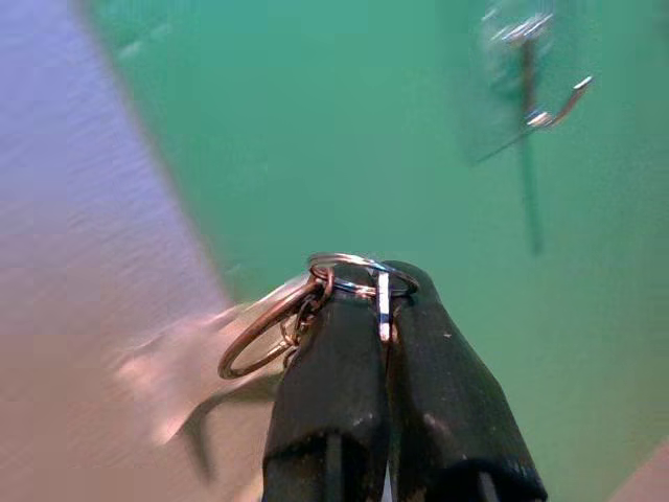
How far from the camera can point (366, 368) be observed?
0.06m

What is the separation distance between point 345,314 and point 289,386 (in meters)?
0.02

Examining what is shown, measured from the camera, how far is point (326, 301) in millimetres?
82

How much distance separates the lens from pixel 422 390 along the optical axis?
61mm

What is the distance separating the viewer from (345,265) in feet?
0.31

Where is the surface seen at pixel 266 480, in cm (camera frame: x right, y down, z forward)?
(-1.0, 3.3, 6.0)

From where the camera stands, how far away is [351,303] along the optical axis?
0.08 metres

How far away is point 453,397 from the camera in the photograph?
5.9cm

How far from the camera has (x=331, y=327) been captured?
7.0 centimetres

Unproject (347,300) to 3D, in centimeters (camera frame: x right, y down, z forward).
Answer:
(0.2, 0.9, 7.9)

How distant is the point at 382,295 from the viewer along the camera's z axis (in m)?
0.08

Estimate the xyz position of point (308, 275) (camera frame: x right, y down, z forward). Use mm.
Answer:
(-7, 6, 96)

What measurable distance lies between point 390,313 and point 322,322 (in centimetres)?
1.3

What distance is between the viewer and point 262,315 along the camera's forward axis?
0.305 feet
